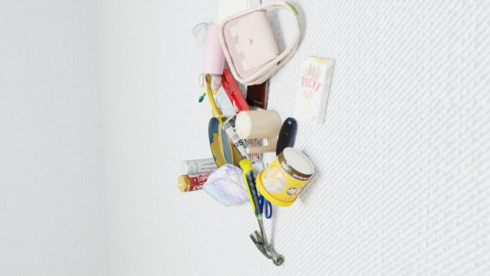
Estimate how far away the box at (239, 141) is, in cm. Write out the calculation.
Opposite edges: (227, 118), (258, 160)
Actual span across the line of sight: about 15.4 cm
Span in the image = sqrt((258 - 227)^2 + (160 - 118)^2) = 52 px
Focal length: about 350 px
Distance = focal length * actual span / span in the image = 350 * 15.4 / 52 = 103.7 cm
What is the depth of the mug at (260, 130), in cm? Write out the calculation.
Opposite edges: (235, 126), (281, 126)
Actual span across the line of sight: about 12.9 cm
Span in the image = 281 - 235 = 46 px
Distance = focal length * actual span / span in the image = 350 * 12.9 / 46 = 98.2 cm
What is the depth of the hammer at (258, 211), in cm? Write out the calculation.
Opposite edges: (241, 160), (276, 265)
Actual span across the line of sight: about 31.5 cm
Span in the image = sqrt((276 - 241)^2 + (265 - 160)^2) = 111 px
Distance = focal length * actual span / span in the image = 350 * 31.5 / 111 = 99.3 cm
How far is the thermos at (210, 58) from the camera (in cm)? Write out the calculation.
Opposite edges: (208, 24), (213, 92)
Actual span across the line of sight: about 21.4 cm
Span in the image = sqrt((213 - 208)^2 + (92 - 24)^2) = 68 px
Distance = focal length * actual span / span in the image = 350 * 21.4 / 68 = 110.1 cm
